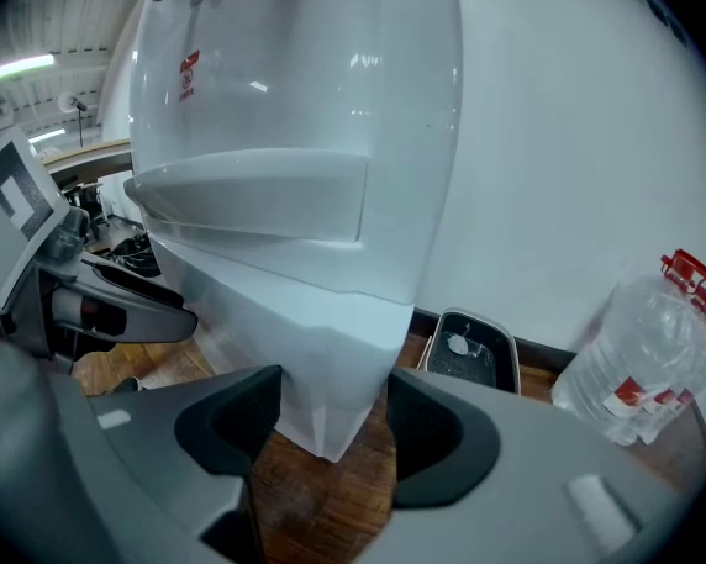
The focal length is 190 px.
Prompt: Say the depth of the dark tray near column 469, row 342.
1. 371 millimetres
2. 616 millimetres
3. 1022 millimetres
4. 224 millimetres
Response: 1. 371 millimetres

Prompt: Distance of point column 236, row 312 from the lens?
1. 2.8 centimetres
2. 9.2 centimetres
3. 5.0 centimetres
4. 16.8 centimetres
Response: 2. 9.2 centimetres

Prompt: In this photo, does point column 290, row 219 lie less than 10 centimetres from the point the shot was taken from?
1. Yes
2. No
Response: 1. Yes

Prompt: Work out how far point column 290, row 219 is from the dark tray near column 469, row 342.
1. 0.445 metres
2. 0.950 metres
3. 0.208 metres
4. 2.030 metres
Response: 1. 0.445 metres

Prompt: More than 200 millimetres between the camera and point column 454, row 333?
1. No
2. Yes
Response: 2. Yes

